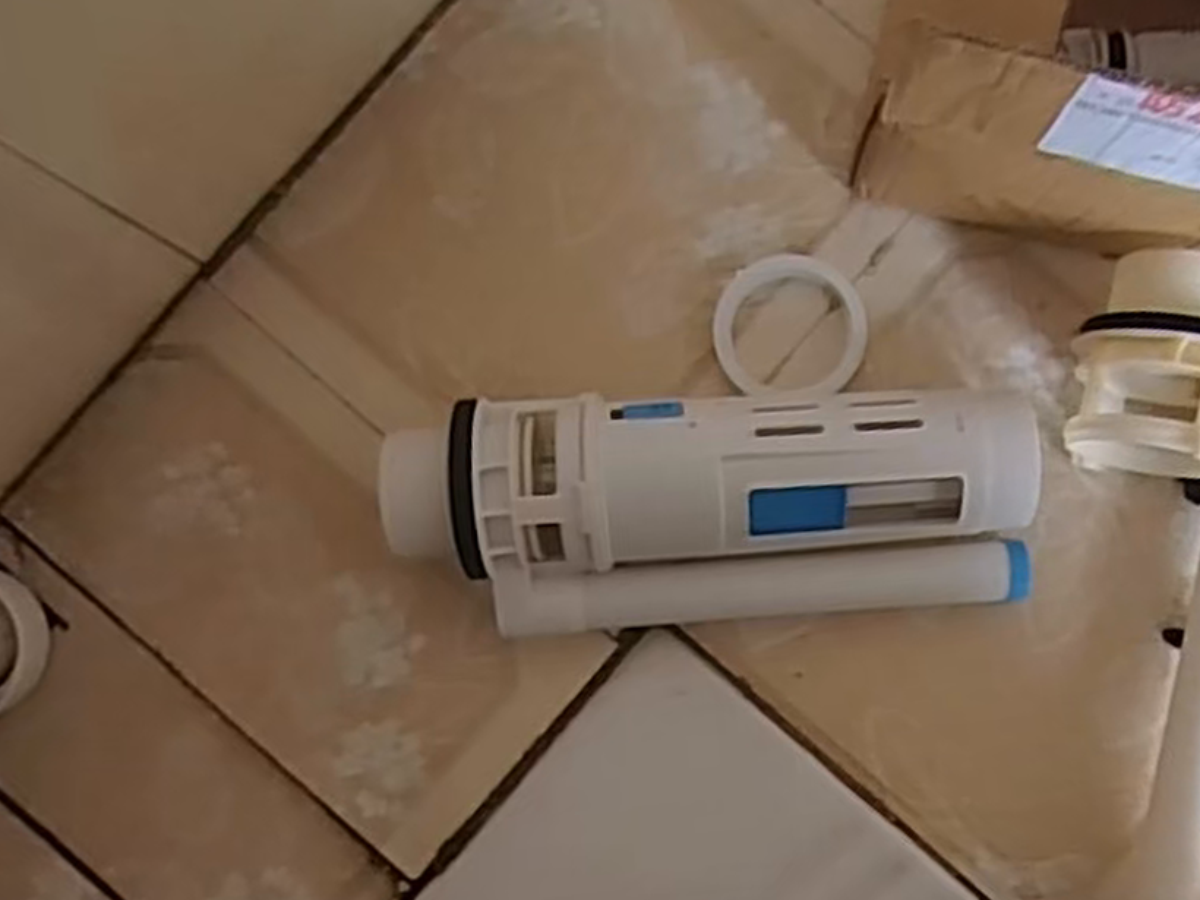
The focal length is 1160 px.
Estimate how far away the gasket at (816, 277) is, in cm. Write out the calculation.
Edge pixels: (710, 326), (868, 326)
Physical size: about 7.5 cm
Size in pixels = 868 - 710 = 158 px
Distance from the camera = focal length * physical size / size in pixels = 1160 * 7.5 / 158 = 55.1 cm
